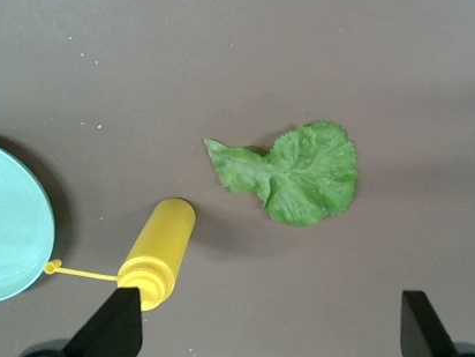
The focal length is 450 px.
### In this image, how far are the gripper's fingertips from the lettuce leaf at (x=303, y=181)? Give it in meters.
approx 0.325 m

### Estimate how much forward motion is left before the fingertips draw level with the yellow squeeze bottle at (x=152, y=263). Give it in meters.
Approximately 0.209 m.

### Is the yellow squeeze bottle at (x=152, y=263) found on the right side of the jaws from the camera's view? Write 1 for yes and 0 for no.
0

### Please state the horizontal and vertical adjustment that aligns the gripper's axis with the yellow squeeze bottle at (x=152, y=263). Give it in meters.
0.117 m left, 0.072 m down.

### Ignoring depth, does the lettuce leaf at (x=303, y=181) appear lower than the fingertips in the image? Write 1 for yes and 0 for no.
0.

